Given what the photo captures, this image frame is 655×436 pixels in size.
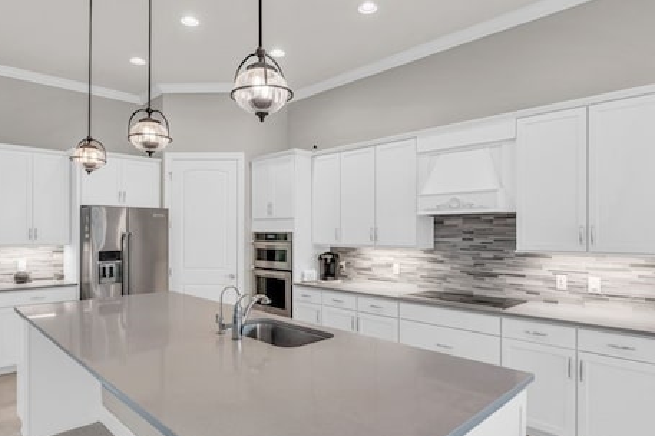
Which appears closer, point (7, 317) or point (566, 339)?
point (566, 339)

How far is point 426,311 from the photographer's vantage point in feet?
11.1

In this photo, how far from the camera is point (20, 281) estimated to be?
4.29m

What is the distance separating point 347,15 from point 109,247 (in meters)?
3.30

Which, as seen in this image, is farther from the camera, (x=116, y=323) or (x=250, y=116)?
(x=250, y=116)

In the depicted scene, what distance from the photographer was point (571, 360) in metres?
2.67

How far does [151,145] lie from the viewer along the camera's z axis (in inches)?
96.6

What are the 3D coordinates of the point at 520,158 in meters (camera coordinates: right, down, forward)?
(1.41, -0.43, 3.18)

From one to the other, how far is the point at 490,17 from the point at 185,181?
141 inches

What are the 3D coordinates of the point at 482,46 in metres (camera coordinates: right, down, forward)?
(1.35, -1.50, 3.83)

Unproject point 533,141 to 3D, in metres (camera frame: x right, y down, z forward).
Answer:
(1.48, -0.54, 3.12)

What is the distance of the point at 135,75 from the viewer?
191 inches

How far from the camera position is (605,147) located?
111 inches

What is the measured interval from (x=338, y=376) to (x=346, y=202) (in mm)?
2954

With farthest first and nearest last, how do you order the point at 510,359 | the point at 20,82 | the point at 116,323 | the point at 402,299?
the point at 20,82 → the point at 402,299 → the point at 510,359 → the point at 116,323

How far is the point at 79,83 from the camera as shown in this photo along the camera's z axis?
5010mm

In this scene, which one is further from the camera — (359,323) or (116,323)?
(359,323)

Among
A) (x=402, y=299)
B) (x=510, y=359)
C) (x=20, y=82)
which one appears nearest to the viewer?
(x=510, y=359)

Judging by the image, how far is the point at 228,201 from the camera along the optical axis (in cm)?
508

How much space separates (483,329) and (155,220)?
3600 mm

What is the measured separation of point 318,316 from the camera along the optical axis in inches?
166

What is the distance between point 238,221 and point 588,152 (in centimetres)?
359

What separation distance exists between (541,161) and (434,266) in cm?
137
